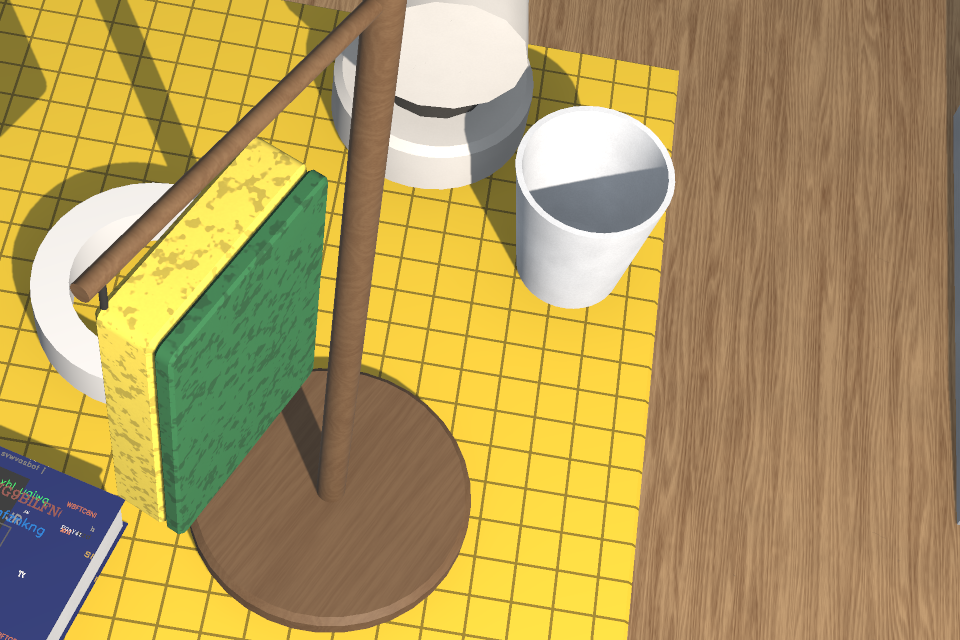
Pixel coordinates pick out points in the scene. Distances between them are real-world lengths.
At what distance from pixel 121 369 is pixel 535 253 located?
39.5 centimetres

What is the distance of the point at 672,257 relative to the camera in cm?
202.2

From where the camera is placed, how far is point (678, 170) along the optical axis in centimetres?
208.4

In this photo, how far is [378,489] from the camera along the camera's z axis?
2.666 feet

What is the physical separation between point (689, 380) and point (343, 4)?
0.62 metres

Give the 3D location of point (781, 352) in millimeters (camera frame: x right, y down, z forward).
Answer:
(327, 35, 1975)

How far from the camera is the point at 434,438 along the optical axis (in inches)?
32.64

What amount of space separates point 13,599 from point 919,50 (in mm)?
1696

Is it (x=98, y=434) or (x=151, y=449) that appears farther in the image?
(x=98, y=434)

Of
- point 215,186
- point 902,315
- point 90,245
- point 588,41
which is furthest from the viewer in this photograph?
point 588,41

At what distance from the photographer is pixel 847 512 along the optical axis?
1886mm

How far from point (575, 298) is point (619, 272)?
2.7cm

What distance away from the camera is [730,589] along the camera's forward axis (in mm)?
1826

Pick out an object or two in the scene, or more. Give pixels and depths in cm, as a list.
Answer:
- cup (589, 193): 89.4 cm

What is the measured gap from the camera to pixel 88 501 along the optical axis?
78.0 cm

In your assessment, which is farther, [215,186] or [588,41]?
[588,41]

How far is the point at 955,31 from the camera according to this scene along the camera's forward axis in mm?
2242

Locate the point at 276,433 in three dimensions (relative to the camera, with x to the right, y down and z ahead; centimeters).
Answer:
(-9.2, 5.1, 82.1)
